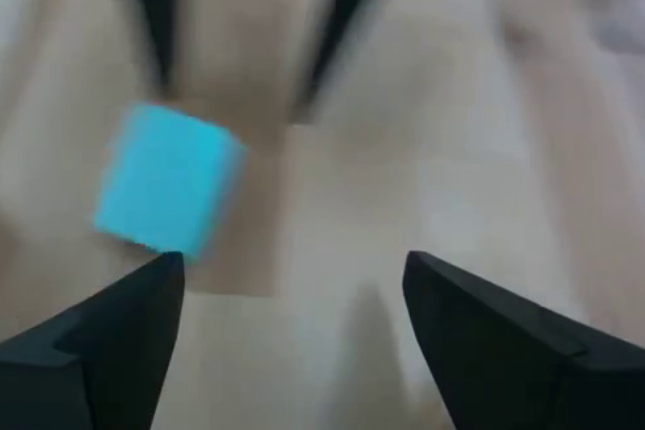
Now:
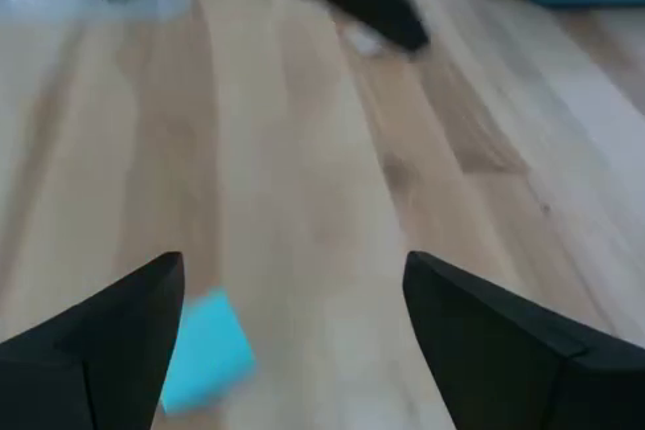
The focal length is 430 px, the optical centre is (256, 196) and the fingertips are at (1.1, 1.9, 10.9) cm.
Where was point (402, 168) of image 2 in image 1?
[526, 36]
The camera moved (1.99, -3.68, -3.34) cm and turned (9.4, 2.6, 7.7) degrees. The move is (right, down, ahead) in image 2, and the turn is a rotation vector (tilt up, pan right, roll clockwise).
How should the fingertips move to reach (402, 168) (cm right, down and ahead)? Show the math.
Match in image 1: (526, 36)
Lens distortion: small
Corrected for the turn = (526, 36) rotated by (-9.4, -2.6, -7.7) degrees = (470, 85)
Parallax in y = 85 - 168 = -83 px
Pixels from centre = 85 - 196 = -111 px
Depth = (focal length * move down - pixels from centre * move ahead) / parallax = (430 * (-3.68) - (-111) * (-3.34)) / (-83) = (-1582.4 - 370.74) / (-83) = -1953.14 / (-83) = 23.5 cm
Right of the camera = (x - centre x) * depth / focal length = (402 - 256) * 23.5 / 430 = 8.0 cm
Down from the camera = (y - centre y) * depth / focal length = (168 - 196) * 23.5 / 430 = -1.5 cm
From the fingertips = (right, down, depth) - fingertips = (8.0, -1.5, 23.5) - (1.1, 1.9, 10.9) = (6.9, -3.4, 12.6) cm
Between the fingers? no
